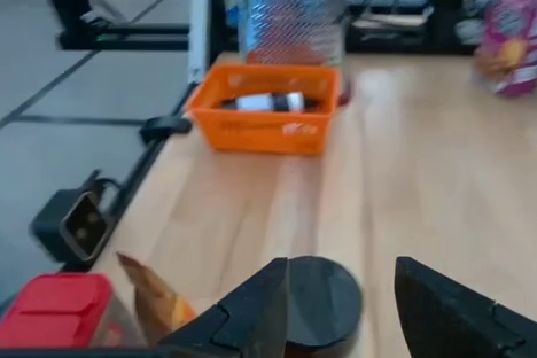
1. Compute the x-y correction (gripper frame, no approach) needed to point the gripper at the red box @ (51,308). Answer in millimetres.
left 140 / down 57
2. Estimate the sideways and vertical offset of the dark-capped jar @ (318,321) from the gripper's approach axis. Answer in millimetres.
left 5 / down 37
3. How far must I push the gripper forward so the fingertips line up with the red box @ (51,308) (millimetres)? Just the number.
61
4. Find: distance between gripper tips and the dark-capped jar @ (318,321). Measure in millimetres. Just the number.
45
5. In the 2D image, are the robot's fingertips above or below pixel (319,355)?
above
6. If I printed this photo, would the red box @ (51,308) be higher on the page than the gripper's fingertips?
no
